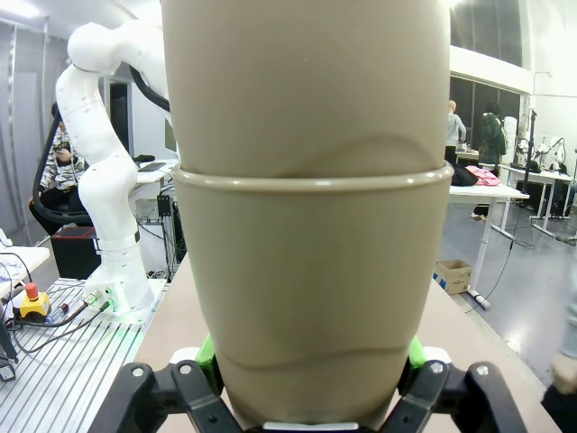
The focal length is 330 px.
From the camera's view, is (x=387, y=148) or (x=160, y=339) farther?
(x=160, y=339)

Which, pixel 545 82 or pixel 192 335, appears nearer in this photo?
pixel 192 335

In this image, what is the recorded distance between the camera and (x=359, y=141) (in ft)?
0.200

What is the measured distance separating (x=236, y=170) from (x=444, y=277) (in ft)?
8.186

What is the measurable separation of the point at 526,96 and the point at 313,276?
701.5 centimetres

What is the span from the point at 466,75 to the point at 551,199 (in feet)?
9.006

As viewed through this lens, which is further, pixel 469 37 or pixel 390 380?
pixel 469 37

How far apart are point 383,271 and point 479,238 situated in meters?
4.099

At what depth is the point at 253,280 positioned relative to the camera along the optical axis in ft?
0.241

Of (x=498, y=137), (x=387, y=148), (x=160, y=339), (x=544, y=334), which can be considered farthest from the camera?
(x=498, y=137)

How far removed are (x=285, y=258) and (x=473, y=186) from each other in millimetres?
2159

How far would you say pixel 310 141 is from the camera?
6.1cm

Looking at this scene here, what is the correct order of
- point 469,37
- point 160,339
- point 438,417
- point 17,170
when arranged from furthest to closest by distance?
point 469,37 → point 17,170 → point 160,339 → point 438,417

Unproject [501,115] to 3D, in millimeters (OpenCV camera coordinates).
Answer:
(4176, -2260, 5110)

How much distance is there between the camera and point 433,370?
91 mm

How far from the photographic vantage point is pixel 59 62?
10.322ft

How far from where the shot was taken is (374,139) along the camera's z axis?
6.1 centimetres

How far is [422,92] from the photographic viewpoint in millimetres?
60

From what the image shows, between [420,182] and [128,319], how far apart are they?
2.786ft

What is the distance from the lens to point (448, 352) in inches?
18.30

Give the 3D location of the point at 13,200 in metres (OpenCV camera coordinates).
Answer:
(-3.106, -0.339, 2.724)

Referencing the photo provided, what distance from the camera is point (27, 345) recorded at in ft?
1.971

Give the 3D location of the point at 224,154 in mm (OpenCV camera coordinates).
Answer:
(-13, -16, 66)
